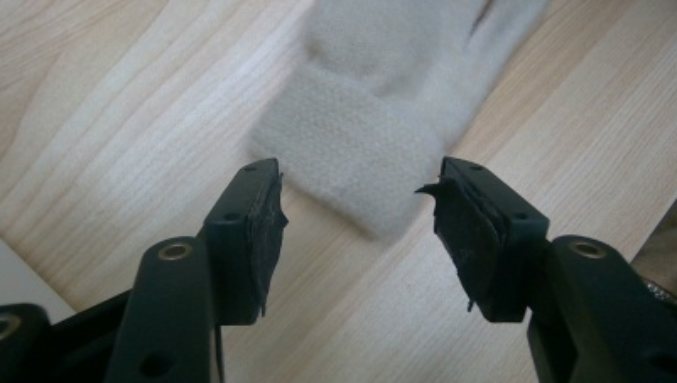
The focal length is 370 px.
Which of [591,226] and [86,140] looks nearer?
[86,140]

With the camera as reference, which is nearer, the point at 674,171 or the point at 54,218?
the point at 54,218

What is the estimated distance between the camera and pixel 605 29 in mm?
201

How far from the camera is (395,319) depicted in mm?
156

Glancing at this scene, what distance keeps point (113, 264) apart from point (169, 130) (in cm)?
6.1

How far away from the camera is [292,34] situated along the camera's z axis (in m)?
0.178

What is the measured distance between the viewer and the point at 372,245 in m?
0.161

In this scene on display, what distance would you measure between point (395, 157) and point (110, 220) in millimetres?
122

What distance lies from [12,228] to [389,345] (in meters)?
0.161

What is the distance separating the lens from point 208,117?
164 millimetres

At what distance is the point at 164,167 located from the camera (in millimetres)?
157

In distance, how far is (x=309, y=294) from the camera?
154 mm

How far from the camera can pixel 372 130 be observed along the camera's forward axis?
0.509 feet

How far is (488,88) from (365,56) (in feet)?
0.208

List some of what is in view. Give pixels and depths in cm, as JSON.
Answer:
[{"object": "ribbed cuff", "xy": [350, 161], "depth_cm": 15.2}]

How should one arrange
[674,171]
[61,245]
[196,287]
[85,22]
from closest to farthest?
[196,287], [61,245], [85,22], [674,171]

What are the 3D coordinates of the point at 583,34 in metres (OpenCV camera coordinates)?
(0.133, -0.085, 0.198)

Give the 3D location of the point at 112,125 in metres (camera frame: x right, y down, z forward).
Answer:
(-0.099, -0.029, 0.158)
